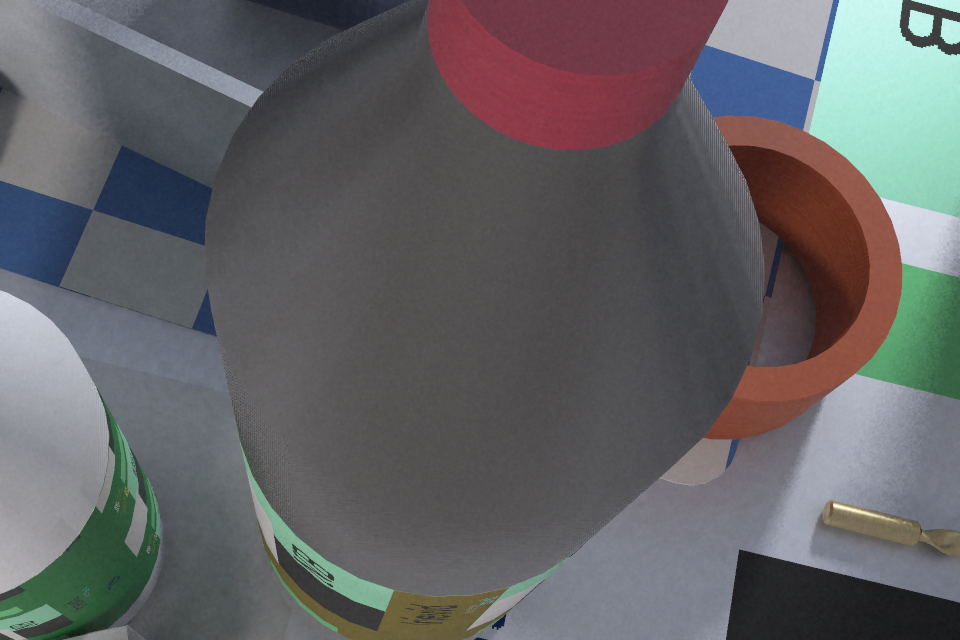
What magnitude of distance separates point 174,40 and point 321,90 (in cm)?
31.0

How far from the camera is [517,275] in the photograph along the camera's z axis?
15.7cm

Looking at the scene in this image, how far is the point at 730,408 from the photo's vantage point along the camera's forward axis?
0.409 meters

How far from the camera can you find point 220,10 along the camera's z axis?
473mm

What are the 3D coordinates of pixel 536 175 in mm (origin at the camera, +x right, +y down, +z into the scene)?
(6, -16, 146)

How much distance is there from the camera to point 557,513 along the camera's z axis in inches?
7.49

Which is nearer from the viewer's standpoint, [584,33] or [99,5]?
[584,33]

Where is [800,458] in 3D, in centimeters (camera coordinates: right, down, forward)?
(10.9, 4.7, 44.6)

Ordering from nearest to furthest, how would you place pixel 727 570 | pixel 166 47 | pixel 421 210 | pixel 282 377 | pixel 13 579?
pixel 421 210
pixel 282 377
pixel 13 579
pixel 166 47
pixel 727 570

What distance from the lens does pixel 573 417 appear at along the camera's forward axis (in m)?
0.176

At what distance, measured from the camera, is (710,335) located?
185 millimetres

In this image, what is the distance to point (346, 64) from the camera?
0.173m

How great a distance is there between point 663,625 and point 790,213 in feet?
0.486

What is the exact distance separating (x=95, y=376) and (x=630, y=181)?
0.312m

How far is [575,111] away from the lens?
132 mm

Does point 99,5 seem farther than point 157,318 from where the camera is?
Yes

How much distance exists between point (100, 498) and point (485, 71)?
19.8cm
